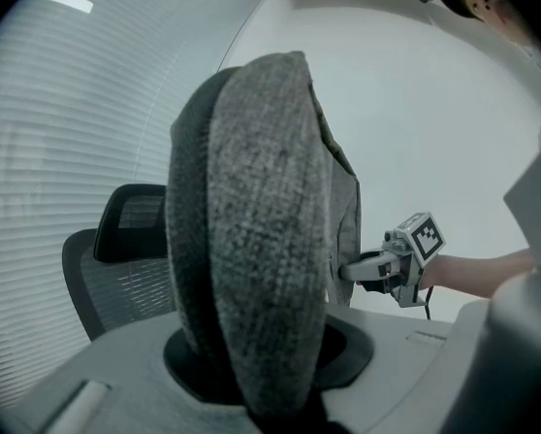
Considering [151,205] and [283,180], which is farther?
[151,205]

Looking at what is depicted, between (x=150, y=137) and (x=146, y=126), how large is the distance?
0.032 metres

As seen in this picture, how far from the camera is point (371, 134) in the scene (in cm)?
50.2

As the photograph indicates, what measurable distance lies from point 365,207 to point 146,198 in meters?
0.706

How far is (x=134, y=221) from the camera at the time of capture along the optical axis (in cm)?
24.6

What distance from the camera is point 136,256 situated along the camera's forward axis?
0.258 m

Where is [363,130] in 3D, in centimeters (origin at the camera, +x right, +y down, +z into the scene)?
(38.6, -36.6, 51.3)

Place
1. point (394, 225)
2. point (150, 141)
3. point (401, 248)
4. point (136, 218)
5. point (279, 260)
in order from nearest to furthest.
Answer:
point (279, 260) → point (401, 248) → point (136, 218) → point (150, 141) → point (394, 225)

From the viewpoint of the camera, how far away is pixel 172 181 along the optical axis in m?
0.057

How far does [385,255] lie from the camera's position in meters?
0.212

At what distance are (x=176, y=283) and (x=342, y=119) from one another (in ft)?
2.464

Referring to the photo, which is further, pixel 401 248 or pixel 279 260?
pixel 401 248

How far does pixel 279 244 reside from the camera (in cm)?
5.5

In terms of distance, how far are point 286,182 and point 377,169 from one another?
0.640 metres

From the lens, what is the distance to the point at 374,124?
0.493 m

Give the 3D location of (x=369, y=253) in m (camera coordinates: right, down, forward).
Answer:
(0.198, 0.071, 0.254)

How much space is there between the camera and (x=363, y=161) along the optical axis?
522 millimetres

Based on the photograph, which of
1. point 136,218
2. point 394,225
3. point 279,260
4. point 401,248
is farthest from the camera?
point 394,225

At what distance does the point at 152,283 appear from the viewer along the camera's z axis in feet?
0.981

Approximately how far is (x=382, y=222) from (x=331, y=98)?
0.589 meters

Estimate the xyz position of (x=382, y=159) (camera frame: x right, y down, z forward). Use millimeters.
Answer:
(450, -236, 494)

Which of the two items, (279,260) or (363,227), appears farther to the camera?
(363,227)

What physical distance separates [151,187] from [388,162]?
79.4cm
